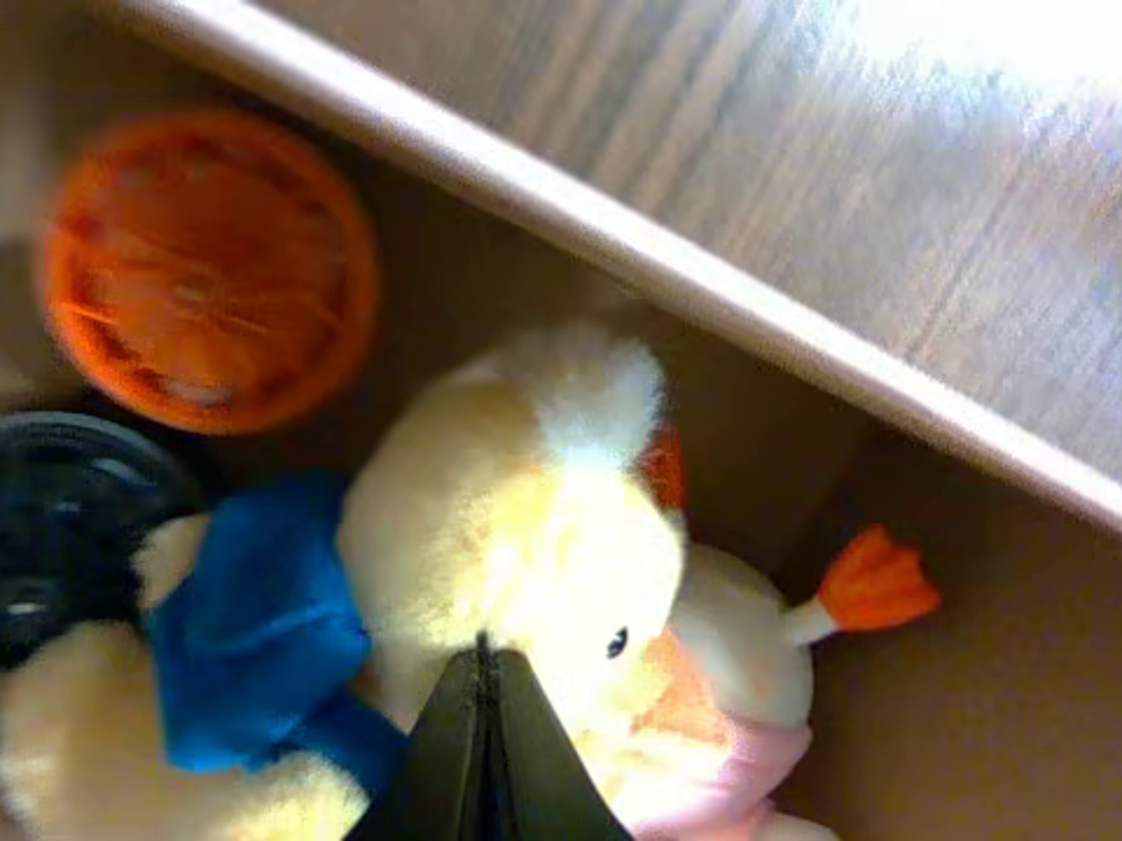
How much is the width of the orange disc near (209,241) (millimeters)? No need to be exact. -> Roughly 52 mm.
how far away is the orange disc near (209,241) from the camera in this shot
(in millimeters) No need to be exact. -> The depth is 123 mm.
